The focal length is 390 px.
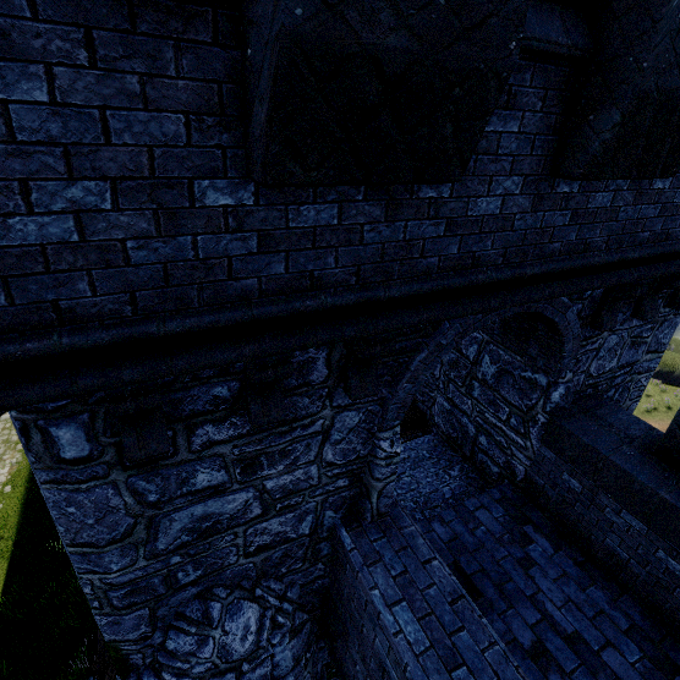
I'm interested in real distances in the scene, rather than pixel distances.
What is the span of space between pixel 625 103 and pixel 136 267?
338cm

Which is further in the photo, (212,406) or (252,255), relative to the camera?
(212,406)

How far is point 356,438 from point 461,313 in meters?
1.86

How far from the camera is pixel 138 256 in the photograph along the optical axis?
6.95ft

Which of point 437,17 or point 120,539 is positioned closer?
point 437,17

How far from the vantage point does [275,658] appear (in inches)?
202

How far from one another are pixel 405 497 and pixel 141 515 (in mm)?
4937

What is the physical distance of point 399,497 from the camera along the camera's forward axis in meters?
7.32

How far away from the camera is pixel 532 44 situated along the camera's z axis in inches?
99.2

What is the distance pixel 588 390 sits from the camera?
266 inches

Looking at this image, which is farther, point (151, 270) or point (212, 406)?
point (212, 406)

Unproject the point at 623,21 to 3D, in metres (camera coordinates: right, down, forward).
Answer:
(1.91, -2.15, 2.59)

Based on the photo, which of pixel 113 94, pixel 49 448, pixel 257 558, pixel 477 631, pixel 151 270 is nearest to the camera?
pixel 113 94

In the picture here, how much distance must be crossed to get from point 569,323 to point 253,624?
5.46m

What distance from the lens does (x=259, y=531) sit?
450cm

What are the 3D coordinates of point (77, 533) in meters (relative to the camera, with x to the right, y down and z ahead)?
(-2.32, 1.70, 3.47)

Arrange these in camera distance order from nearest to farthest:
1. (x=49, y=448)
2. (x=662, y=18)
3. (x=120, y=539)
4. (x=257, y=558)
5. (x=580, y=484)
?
(x=662, y=18) → (x=49, y=448) → (x=120, y=539) → (x=257, y=558) → (x=580, y=484)

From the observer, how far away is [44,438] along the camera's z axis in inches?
115

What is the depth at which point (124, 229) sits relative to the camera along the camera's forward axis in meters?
2.02

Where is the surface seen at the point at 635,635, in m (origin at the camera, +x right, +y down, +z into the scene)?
(3.72, 3.71, 5.24)

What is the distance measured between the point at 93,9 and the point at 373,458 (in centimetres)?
443

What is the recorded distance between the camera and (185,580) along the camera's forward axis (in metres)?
4.32

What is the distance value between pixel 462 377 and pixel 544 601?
3571 millimetres
